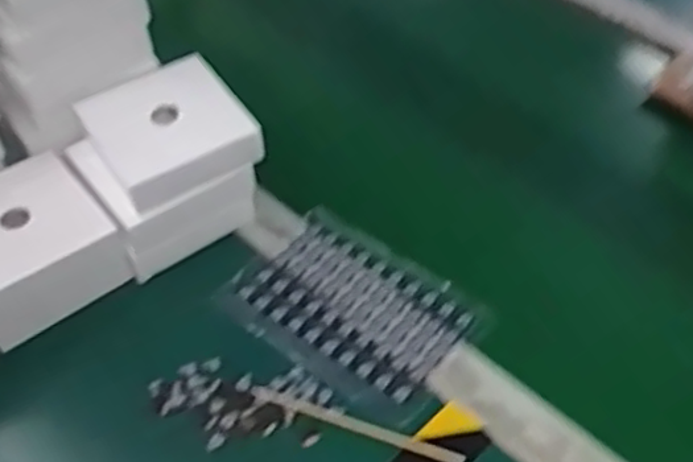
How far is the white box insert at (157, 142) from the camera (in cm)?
61.2
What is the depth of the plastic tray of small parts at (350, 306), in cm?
59.1
